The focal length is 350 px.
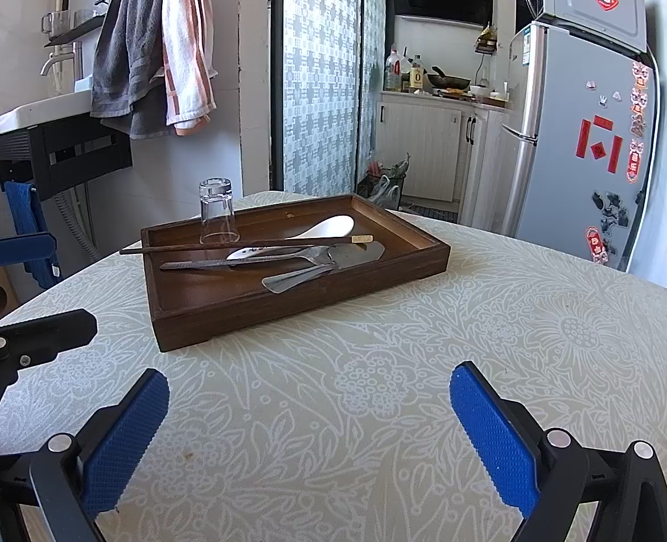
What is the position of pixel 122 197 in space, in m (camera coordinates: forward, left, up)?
(0.943, 0.664, 0.234)

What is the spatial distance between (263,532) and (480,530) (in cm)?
10.6

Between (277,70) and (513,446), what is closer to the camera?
(513,446)

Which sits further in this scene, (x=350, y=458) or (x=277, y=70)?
(x=277, y=70)

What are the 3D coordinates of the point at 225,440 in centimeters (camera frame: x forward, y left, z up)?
(17.1, 5.8, -9.5)

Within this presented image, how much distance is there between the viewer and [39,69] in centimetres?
70.3

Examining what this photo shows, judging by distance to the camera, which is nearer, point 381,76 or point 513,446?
point 513,446

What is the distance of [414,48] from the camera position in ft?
6.957

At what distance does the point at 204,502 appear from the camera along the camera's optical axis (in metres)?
0.136

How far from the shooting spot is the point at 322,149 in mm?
1348

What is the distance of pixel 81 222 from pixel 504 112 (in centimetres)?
151.6

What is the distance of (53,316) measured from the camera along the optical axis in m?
0.110

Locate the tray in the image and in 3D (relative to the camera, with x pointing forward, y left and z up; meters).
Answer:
(218, 314), at (0.238, 0.082, -0.031)

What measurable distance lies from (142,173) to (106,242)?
0.378 meters

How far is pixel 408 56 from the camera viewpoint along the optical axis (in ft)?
6.364

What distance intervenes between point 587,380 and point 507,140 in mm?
905

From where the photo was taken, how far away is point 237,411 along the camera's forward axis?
0.190 meters

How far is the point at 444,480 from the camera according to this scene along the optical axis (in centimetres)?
15.4
